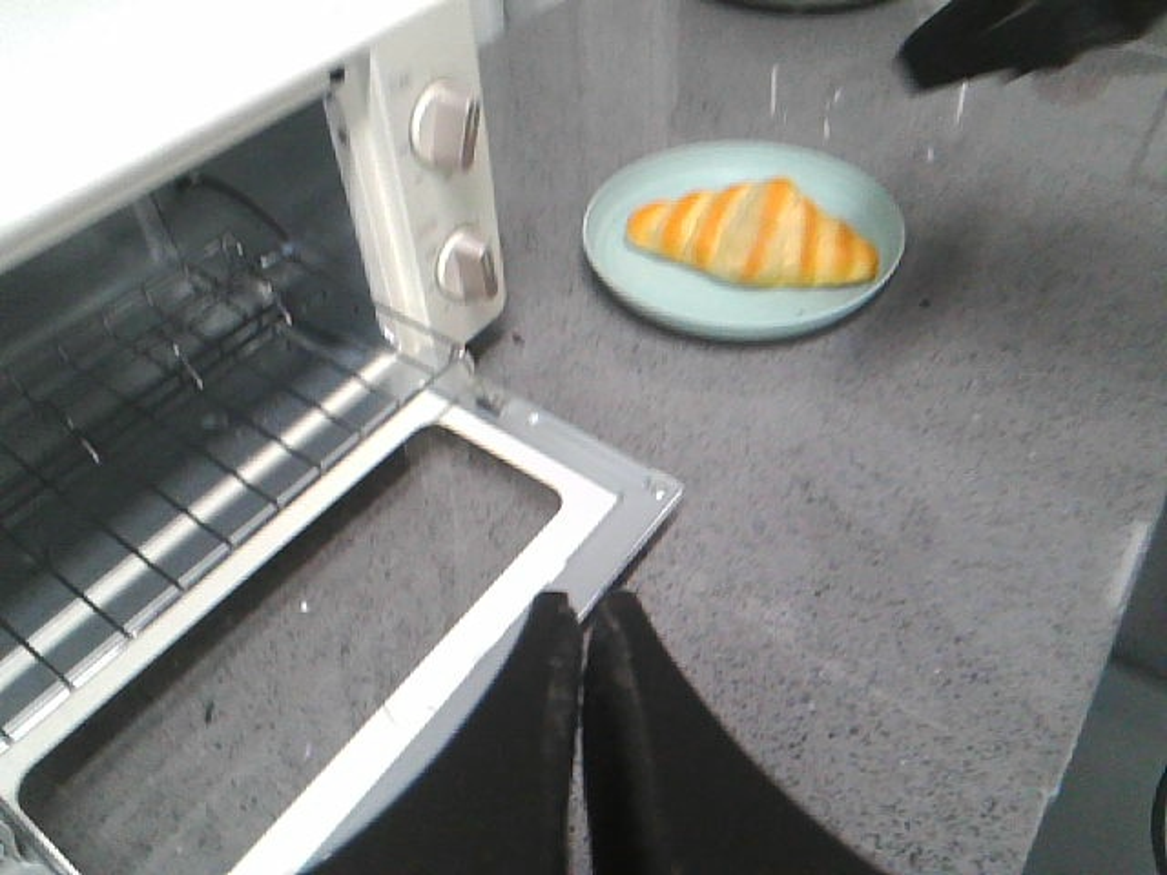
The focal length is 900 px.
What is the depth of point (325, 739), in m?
0.363
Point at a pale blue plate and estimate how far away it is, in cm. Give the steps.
Location: (675, 296)
Edges: (584, 240), (903, 240)
Apparent size = 903 − 584 = 319 px
Real size ≈ 19.9 cm
Distance = focal length × real size / apparent size = 900 × 19.9 / 319 = 56.1 cm
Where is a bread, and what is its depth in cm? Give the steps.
Location: (752, 232)
Edges: (626, 232), (856, 232)
Apparent size = 856 − 626 = 230 px
Real size ≈ 14.4 cm
Distance = focal length × real size / apparent size = 900 × 14.4 / 230 = 56.3 cm
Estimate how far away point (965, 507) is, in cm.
43.3
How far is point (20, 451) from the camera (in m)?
0.441
